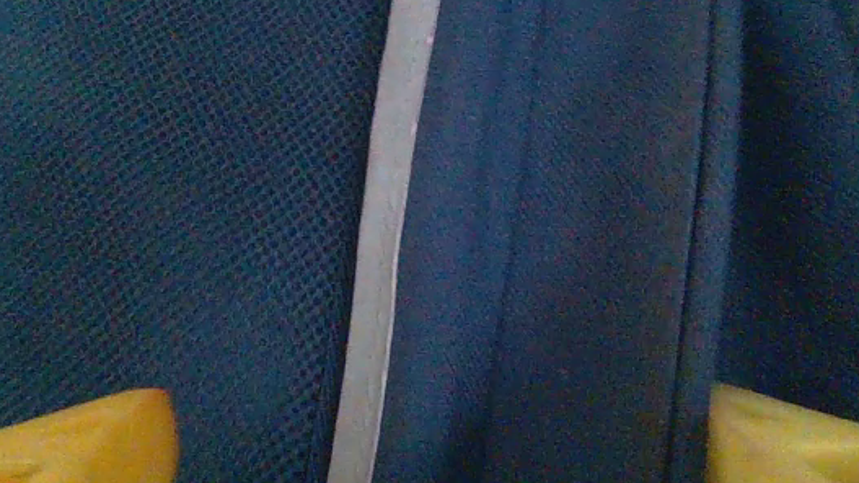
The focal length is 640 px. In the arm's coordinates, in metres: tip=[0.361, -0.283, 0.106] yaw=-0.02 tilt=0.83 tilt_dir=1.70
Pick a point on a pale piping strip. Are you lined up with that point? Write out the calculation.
Pale piping strip: pixel (390, 203)
Where the gripper would land if lowered straight down: (419, 418)
Offset right in the image ≈ -0.003 m
Offset up in the image ≈ 0.033 m
Image right, in the arm's axes = (cos(yaw), sin(yaw)) = (cos(-0.02), sin(-0.02)) = (1.000, -0.020)
Image up, in the arm's axes = (-sin(yaw), cos(yaw)) = (0.020, 1.000)
Move = offset right × image right + offset up × image up = -0.003 × (1.000, -0.020) + 0.033 × (0.020, 1.000) = (-0.002, 0.033) m
New position = tip + move = (0.361, -0.283) + (-0.002, 0.033) = (0.359, -0.250) m
Length of the move = √((-0.002)² + 0.033²) = 0.033 m
Lined up (within 0.02 m)? 0.033 ≥ 0.02, so no
